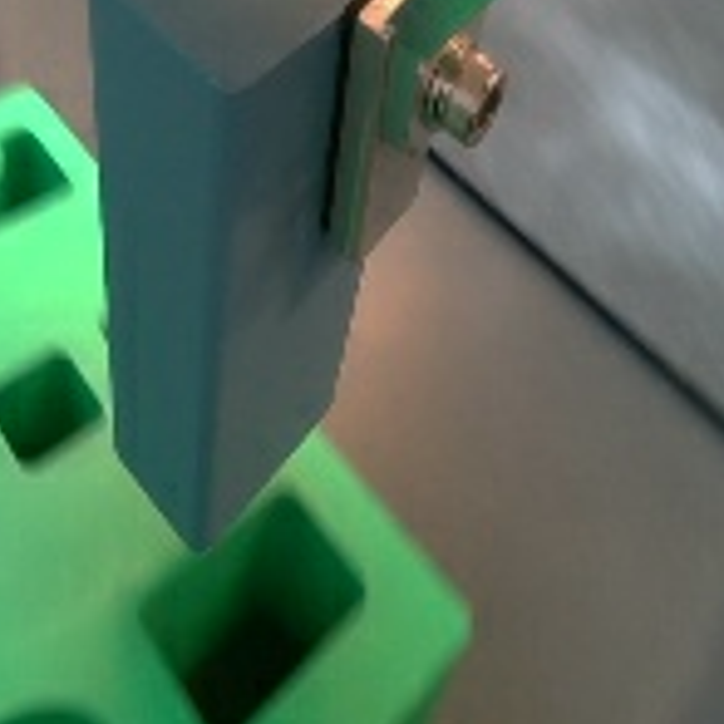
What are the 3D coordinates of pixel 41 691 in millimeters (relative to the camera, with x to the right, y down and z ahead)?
(-73, 57, 171)

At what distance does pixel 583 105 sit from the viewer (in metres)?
0.384

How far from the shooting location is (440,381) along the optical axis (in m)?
0.326

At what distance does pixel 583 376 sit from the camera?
34.6cm

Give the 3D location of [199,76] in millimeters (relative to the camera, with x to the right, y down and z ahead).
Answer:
(-22, -29, 102)

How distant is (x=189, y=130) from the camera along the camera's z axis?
0.108 meters

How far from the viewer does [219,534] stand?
0.556ft

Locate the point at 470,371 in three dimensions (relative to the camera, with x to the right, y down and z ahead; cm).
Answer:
(4.4, 0.3, 33.2)

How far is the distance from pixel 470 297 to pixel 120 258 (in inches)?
9.50

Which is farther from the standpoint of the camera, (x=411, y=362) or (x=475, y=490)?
(x=411, y=362)

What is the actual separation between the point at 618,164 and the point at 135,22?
1.014 feet

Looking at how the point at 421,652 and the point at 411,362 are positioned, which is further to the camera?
the point at 411,362

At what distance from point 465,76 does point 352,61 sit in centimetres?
1.7

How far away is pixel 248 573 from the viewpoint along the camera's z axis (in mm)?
230

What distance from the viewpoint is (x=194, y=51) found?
4.06 inches

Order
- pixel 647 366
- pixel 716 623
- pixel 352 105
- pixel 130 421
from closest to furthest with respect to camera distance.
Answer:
1. pixel 352 105
2. pixel 130 421
3. pixel 716 623
4. pixel 647 366

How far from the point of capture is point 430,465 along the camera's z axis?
11.84 inches

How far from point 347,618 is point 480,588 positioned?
0.072 m

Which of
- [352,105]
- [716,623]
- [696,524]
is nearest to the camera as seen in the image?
[352,105]

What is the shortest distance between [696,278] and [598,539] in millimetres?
110

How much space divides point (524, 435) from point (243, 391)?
195mm

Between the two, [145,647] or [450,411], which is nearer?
[145,647]

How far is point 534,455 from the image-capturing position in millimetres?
315
